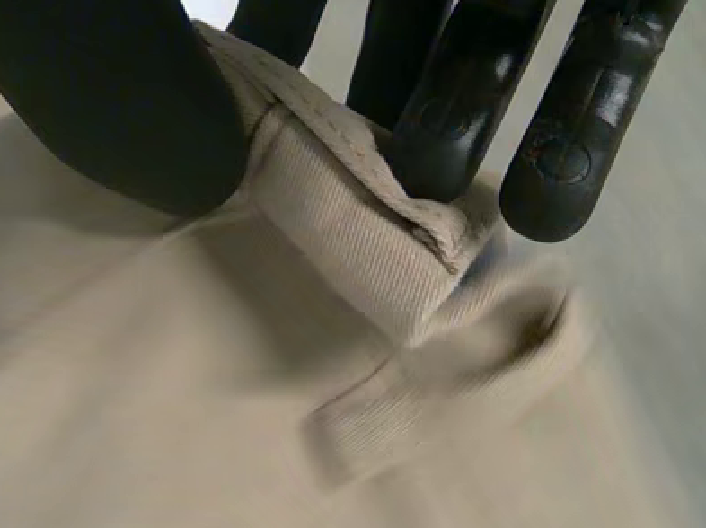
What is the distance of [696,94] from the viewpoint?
59.0 cm

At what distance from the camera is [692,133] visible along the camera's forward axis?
58.2 cm

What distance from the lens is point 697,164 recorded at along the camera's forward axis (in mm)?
575

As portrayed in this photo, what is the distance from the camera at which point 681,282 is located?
0.555m

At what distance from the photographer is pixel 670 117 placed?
23.33 inches

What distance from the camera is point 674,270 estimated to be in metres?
0.560

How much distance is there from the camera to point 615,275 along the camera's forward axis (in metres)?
0.574

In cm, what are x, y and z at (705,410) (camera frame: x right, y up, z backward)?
(25.5, -10.6, -52.6)

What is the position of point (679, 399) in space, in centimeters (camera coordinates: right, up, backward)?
(24.0, -9.9, -53.4)

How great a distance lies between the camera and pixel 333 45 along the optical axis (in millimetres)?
739

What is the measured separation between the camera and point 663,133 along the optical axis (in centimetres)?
59.1

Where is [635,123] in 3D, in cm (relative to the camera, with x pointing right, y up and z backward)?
(24.0, 12.1, -60.3)
